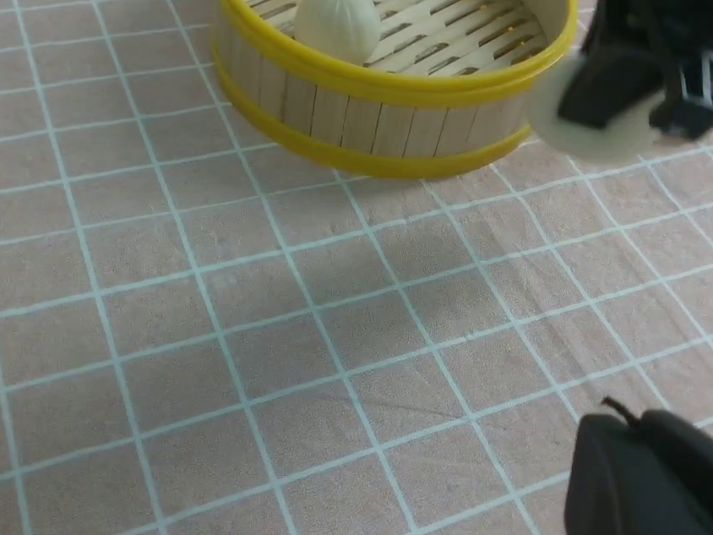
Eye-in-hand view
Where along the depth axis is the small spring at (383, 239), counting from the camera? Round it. I can't tell, because I don't see any small spring.
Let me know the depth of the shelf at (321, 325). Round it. There isn't a shelf in this view.
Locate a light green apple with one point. I'd need a view that shows the light green apple, and this one doesn't.
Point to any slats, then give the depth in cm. (436, 24), 50 cm
